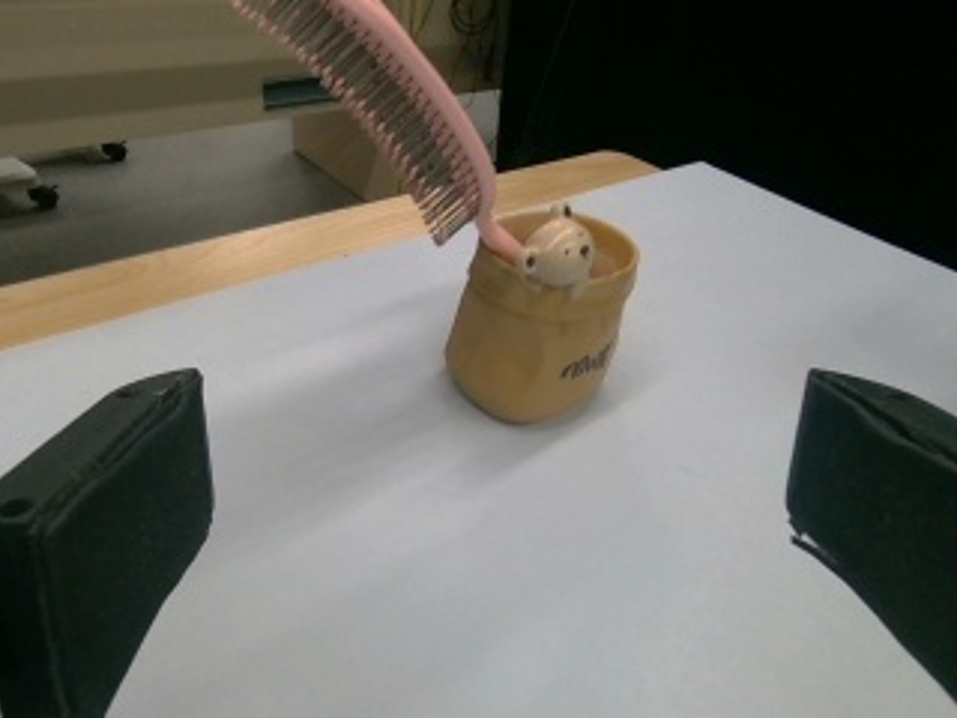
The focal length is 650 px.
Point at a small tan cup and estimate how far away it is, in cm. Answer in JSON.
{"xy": [530, 345], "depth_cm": 28.4}
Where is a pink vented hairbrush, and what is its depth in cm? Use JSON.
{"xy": [345, 37], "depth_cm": 20.3}
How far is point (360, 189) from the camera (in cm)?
186.7
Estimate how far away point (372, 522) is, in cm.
26.1
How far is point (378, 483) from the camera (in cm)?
27.7
